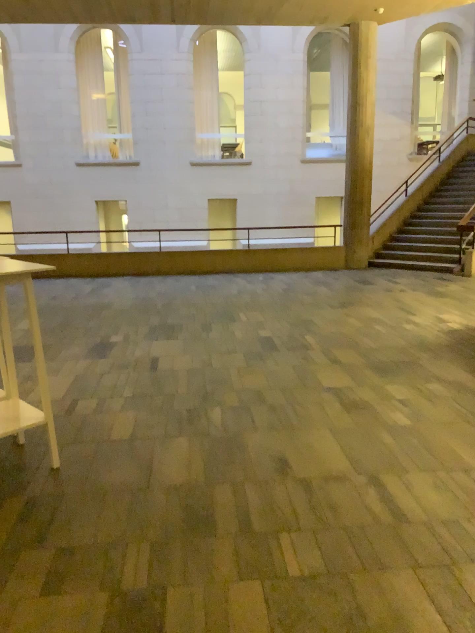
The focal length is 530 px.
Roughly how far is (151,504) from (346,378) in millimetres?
2244

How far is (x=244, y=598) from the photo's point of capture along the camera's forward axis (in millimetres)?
2061

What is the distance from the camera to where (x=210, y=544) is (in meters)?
2.38

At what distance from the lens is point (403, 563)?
2230mm

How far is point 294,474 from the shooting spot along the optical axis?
2.96 meters

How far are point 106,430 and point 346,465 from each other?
1.58m

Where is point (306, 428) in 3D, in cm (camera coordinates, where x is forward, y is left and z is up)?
(354, -47, -79)

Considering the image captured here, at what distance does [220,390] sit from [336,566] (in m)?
2.12

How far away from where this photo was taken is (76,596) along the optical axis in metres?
2.08

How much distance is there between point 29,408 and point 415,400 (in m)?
2.70

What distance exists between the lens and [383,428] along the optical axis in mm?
3518

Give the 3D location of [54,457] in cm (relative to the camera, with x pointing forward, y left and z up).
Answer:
(303, 104, -85)

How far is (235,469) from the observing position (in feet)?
9.92

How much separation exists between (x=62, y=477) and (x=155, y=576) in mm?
1018

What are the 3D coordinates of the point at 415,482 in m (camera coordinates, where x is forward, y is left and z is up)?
(2.86, -0.97, -0.93)

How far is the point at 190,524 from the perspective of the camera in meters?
2.53

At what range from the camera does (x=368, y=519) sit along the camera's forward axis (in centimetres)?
254
